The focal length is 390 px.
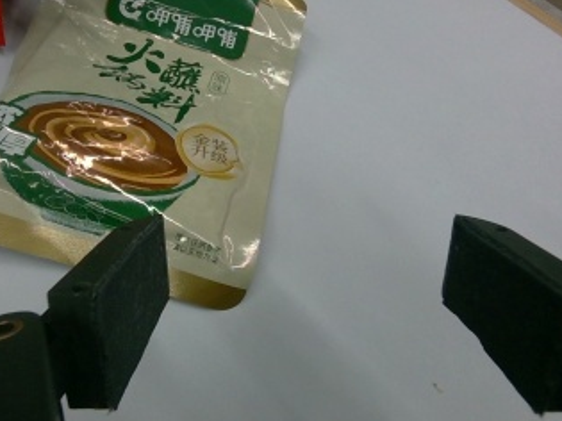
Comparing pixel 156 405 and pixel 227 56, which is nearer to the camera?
pixel 156 405

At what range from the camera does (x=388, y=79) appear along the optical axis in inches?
9.35

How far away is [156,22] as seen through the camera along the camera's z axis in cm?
19.7

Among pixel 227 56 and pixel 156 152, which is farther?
pixel 227 56

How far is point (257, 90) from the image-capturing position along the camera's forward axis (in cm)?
20.1

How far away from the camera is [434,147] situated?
0.706 feet

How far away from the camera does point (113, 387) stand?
6.6cm

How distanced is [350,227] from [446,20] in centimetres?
21.8

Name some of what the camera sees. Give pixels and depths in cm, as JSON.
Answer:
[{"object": "pouch", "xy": [125, 132], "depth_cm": 14.6}]

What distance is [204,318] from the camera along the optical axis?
136 millimetres

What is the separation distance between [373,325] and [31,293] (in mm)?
122

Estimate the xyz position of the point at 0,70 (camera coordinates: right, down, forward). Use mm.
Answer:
(-124, -62, 167)

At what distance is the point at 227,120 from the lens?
0.589 feet

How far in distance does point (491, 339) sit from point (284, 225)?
0.09 meters

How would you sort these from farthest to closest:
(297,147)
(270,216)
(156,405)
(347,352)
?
1. (297,147)
2. (270,216)
3. (347,352)
4. (156,405)

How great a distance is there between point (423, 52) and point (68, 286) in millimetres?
268

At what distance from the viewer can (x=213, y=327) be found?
13.5 centimetres

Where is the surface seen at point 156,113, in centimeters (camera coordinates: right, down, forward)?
(-5.2, -4.0, 15.9)
